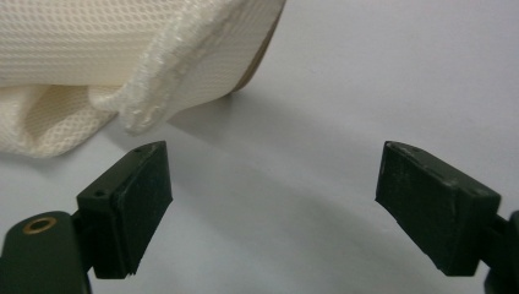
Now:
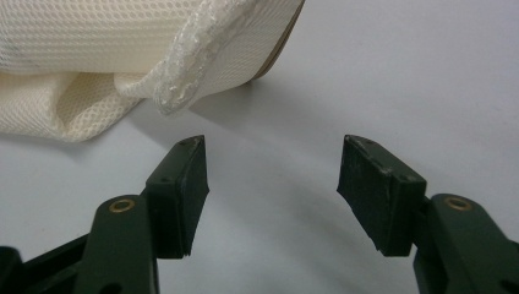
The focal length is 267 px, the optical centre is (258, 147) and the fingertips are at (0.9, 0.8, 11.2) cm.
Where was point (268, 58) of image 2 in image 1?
[246, 72]
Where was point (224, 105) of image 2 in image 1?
[204, 118]
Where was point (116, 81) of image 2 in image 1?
[90, 94]
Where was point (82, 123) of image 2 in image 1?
[53, 137]
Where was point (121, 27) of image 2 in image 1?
[94, 39]
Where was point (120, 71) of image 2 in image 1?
[94, 84]
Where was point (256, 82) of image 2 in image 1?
[236, 94]
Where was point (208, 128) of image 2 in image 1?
[186, 140]
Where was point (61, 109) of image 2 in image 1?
[31, 123]
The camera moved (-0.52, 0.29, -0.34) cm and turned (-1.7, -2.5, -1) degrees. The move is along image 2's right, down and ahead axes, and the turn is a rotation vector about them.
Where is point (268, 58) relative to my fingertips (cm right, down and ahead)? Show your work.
Match in image 1: (246, 72)
Lens distortion: small
With the camera's turn undone = (246, 72) rotated by (1.7, 2.5, 1) degrees = (259, 63)
Parallax in x = 259 - 268 = -9 px, too small to triangulate
Estimated depth ~ 14.1 cm
Right of the camera = (x - centre x) * depth / focal length = (268 - 258) * 14.1 / 267 = 0.5 cm
Down from the camera = (y - centre y) * depth / focal length = (58 - 147) * 14.1 / 267 = -4.7 cm
Offset = (right, down, depth) - fingertips = (0.5, -4.7, 14.1) - (0.9, 0.8, 11.2) = (-0.4, -5.5, 2.9) cm
Between the fingers? no
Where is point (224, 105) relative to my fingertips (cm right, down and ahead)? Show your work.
Match in image 1: (204, 118)
Lens distortion: small
With the camera's turn undone = (204, 118) rotated by (1.7, 2.5, 1) degrees = (216, 109)
Parallax in x = 216 - 224 = -8 px, too small to triangulate
Estimated depth ~ 18.5 cm
Right of the camera = (x - centre x) * depth / focal length = (224 - 258) * 18.5 / 267 = -2.4 cm
Down from the camera = (y - centre y) * depth / focal length = (105 - 147) * 18.5 / 267 = -2.9 cm
Offset = (right, down, depth) - fingertips = (-2.4, -2.9, 18.5) - (0.9, 0.8, 11.2) = (-3.3, -3.7, 7.3) cm
Between the fingers? no
